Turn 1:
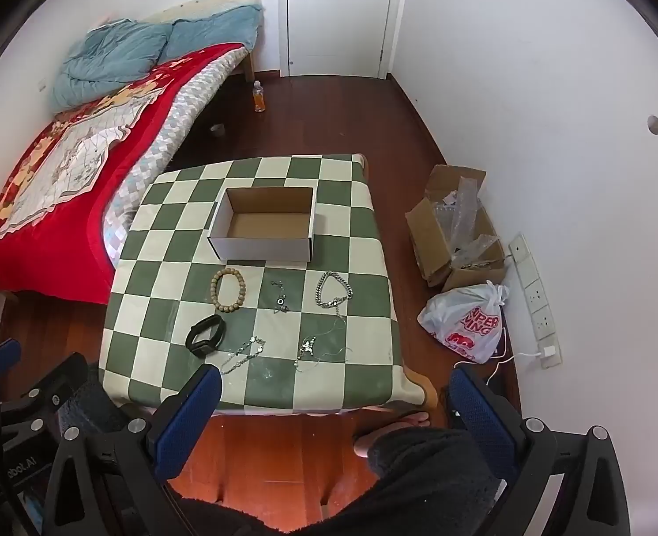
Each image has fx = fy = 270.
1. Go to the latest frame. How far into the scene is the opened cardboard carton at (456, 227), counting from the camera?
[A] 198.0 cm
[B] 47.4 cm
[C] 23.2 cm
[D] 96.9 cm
[D] 96.9 cm
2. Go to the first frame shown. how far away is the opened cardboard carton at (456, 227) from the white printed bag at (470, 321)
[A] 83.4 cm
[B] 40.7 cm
[B] 40.7 cm
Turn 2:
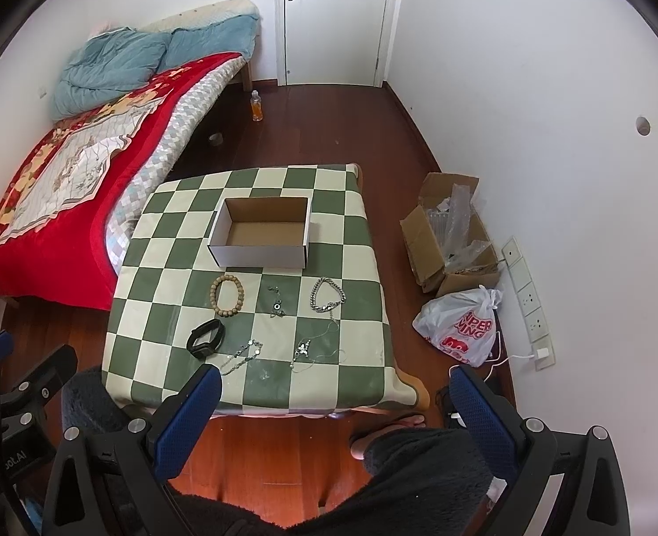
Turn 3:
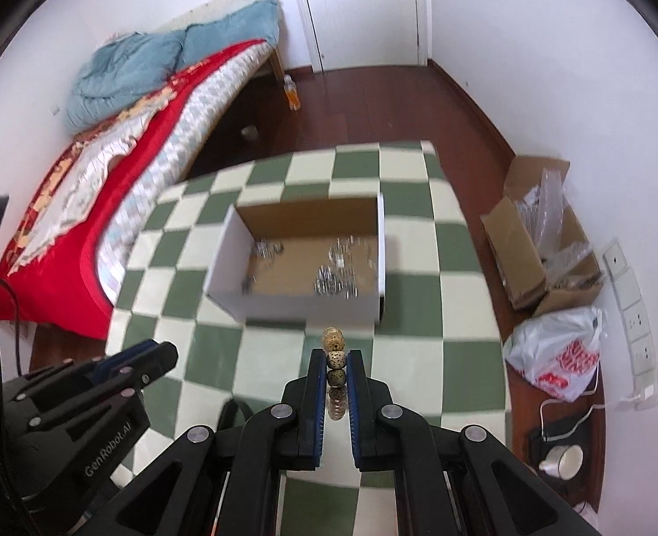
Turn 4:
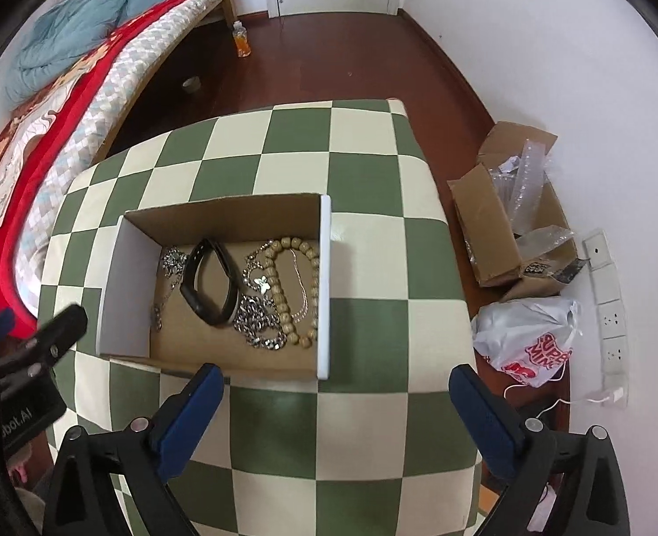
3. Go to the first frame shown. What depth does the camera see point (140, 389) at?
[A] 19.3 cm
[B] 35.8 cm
[B] 35.8 cm
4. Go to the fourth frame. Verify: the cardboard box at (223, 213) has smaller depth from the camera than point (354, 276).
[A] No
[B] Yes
[B] Yes
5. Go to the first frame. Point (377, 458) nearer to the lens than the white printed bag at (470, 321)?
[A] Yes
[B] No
[A] Yes
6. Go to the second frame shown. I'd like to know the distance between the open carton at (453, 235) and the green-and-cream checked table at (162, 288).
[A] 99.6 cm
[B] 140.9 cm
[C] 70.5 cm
[A] 99.6 cm
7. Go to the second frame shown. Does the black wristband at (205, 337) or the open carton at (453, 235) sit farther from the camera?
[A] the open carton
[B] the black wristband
[A] the open carton
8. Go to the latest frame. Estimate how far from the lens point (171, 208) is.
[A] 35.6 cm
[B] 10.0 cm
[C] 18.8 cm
[C] 18.8 cm
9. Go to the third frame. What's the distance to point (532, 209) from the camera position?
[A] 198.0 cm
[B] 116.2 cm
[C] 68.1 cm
[C] 68.1 cm
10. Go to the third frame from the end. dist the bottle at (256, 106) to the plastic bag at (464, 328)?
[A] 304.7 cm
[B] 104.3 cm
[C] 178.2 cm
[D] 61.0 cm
[C] 178.2 cm
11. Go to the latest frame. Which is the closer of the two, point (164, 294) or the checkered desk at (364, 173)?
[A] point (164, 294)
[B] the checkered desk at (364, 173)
[A] point (164, 294)
